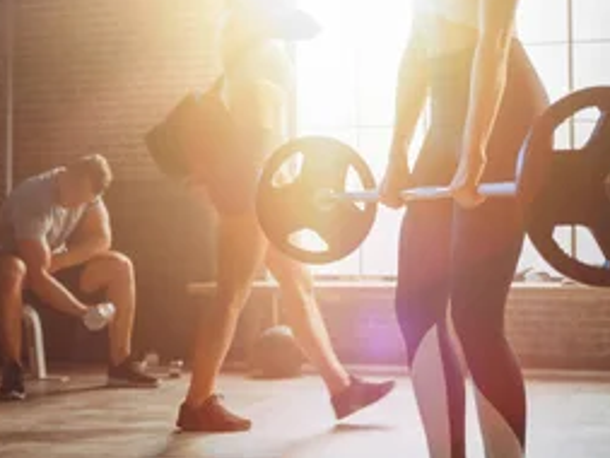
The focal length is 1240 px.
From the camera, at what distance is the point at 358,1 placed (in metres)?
7.72

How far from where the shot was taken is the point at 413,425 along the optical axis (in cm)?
495

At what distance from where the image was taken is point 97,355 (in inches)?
299

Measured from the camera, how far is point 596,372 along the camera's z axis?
6823mm

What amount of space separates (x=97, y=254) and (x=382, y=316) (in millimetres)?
1749

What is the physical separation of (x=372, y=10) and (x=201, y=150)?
3.38m

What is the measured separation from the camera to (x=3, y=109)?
27.8ft

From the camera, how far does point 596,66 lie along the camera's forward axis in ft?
23.5

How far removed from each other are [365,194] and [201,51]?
511 cm

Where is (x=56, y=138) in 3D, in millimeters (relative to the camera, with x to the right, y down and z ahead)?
(-1667, -608, 8320)

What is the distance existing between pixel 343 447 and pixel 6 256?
2.45 m

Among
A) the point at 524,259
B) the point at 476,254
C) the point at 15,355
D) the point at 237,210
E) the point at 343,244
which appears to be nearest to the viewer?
the point at 476,254

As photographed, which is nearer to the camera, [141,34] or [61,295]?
[61,295]

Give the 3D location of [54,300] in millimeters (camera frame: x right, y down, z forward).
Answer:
(-1257, 355, 6257)

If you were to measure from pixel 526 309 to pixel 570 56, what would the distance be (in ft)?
4.96

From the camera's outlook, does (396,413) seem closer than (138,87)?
Yes

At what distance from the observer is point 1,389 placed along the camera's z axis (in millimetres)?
6040

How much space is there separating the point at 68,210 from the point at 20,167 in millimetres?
2172

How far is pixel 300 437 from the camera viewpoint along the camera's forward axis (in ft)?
15.4

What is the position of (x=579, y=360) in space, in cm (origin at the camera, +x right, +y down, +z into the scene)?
(155, 74, 700)

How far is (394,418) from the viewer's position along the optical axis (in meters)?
5.15

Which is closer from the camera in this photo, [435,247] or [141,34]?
[435,247]

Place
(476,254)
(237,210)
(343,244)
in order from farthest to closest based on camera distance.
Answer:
(237,210) → (343,244) → (476,254)
